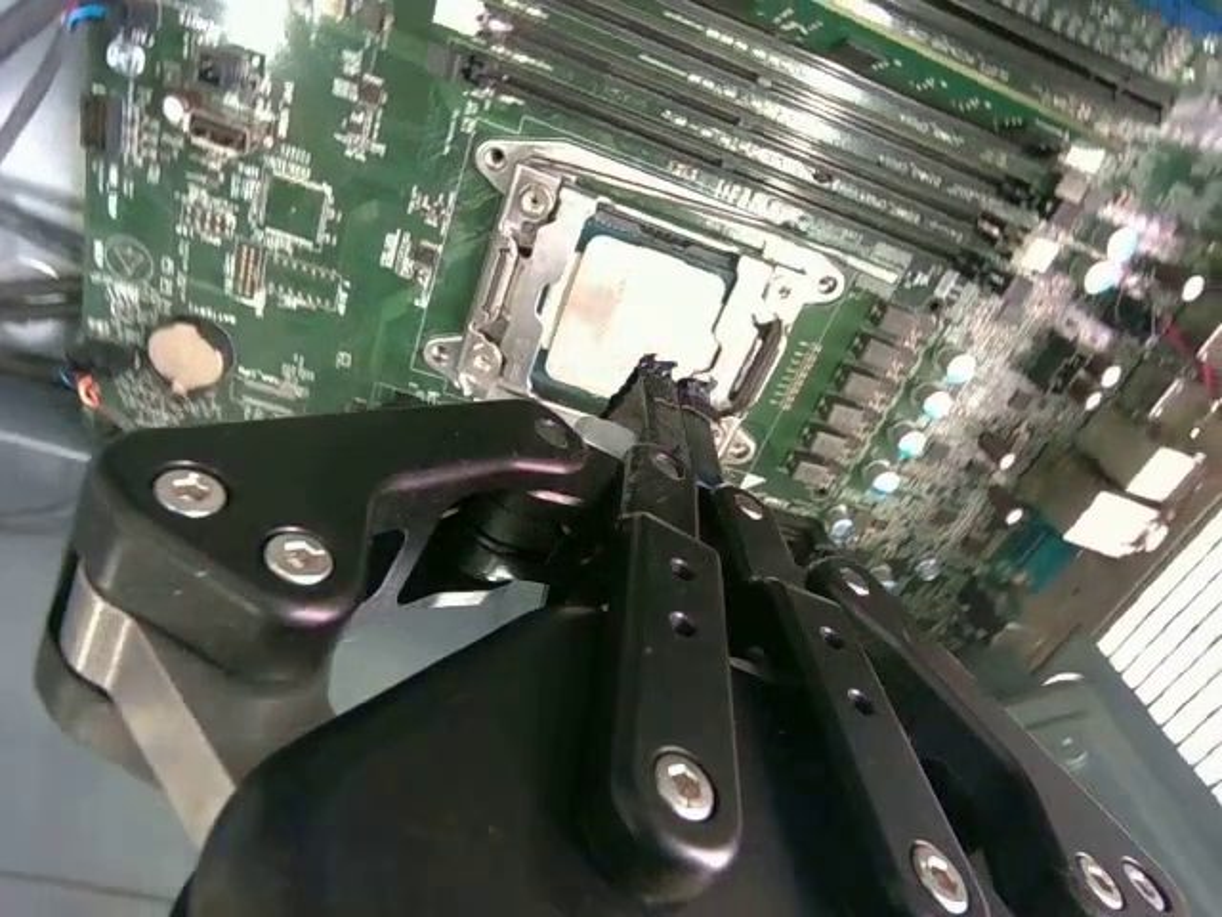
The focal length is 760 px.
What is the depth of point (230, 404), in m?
0.222
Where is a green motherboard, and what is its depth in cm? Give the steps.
Pixel: (892, 218)
Edges: (84, 310), (1177, 310)
Size in the image = 1177 - 84 = 1093 px
Physical size ≈ 30.4 cm
Distance = focal length * physical size / size in the image = 760 * 30.4 / 1093 = 21.1 cm
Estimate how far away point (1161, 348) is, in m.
0.214
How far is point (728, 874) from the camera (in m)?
0.064
